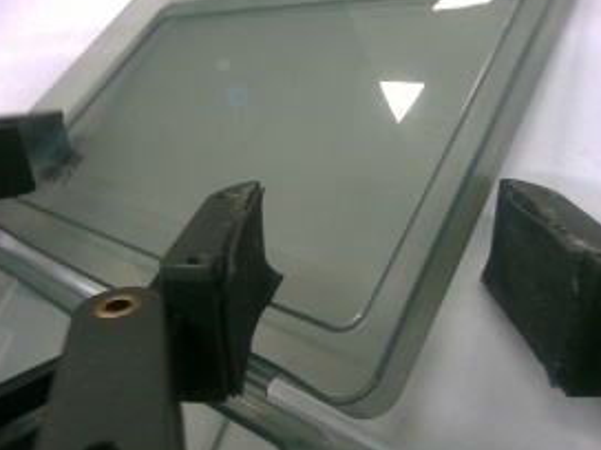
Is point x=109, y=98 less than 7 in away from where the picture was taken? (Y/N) N
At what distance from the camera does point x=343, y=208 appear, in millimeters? Close to 135 mm.
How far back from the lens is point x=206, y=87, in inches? Point x=206, y=87 sits about 7.9 in away.
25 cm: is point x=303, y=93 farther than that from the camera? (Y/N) N
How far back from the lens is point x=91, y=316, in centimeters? It's about 7.1 cm away.
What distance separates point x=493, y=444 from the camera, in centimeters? 9.0 cm from the camera.
